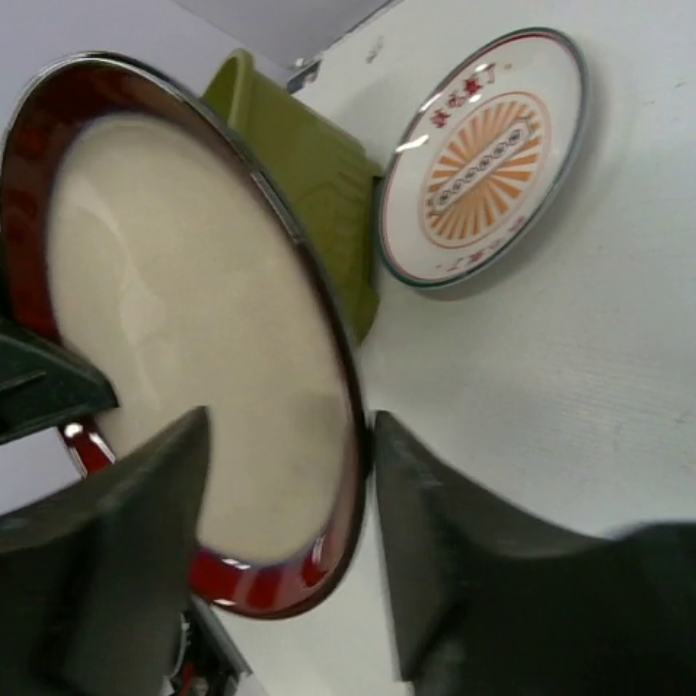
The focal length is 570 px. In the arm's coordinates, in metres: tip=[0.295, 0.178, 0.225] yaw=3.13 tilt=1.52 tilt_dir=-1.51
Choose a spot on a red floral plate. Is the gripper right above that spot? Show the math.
Red floral plate: at (86, 91)
Spot straight below the gripper: (330, 434)
Offset right in the image: about -0.009 m
Offset up in the image: about 0.097 m
Image right, in the arm's axes = (cos(yaw), sin(yaw)) = (cos(3.13), sin(3.13)) = (-1.000, 0.012)
Image up, in the arm's axes = (-sin(yaw), cos(yaw)) = (-0.012, -1.000)
Move = offset right * image right + offset up * image up = -0.009 * (-1.000, 0.012) + 0.097 * (-0.012, -1.000) = (0.008, -0.097) m
Target = tip + move = (0.295, 0.178) + (0.008, -0.097) = (0.303, 0.081) m
Length of the move = sqrt(0.008^2 + (-0.097)^2) = 0.097 m
Lined up (within 0.02 m)? 0.097 >= 0.02, so no
